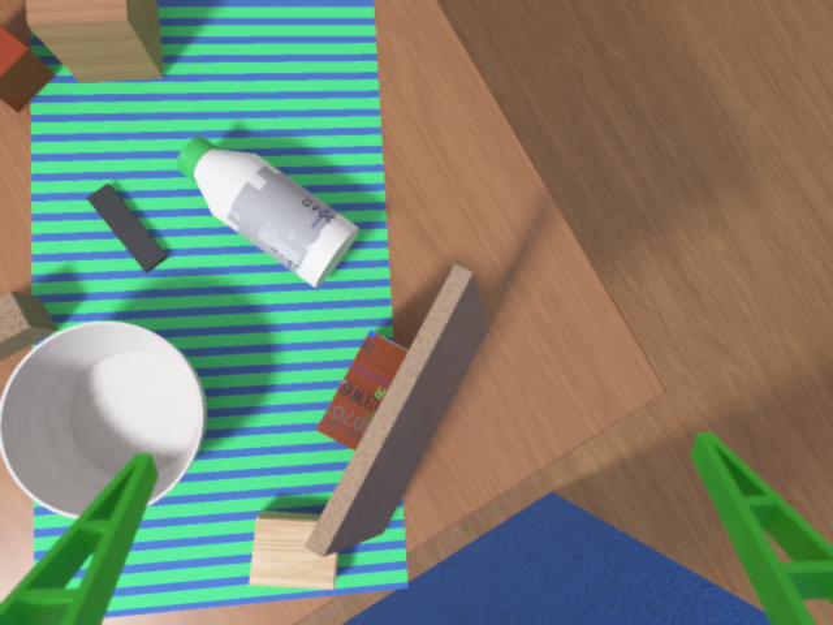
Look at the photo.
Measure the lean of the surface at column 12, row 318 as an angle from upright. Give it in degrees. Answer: Around 90 degrees
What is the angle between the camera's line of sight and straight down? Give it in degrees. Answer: Around 8 degrees
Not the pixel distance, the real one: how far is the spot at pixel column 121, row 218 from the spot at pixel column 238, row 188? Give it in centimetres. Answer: Around 10 cm
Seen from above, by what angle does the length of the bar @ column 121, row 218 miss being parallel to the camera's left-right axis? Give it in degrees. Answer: Around 51 degrees
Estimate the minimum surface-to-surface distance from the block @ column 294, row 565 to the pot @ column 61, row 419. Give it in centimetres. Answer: Around 6 cm
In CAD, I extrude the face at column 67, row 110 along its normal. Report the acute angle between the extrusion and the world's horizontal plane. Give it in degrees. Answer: Around 90 degrees
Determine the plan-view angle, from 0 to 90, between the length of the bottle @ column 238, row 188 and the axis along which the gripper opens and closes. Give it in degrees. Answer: Around 37 degrees
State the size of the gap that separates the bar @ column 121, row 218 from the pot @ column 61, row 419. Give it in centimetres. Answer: Around 5 cm
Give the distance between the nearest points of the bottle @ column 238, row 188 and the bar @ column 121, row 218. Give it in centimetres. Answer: Around 5 cm
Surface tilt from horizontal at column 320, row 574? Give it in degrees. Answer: Around 0 degrees
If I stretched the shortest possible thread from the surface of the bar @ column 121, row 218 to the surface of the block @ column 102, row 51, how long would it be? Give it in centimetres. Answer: Around 8 cm
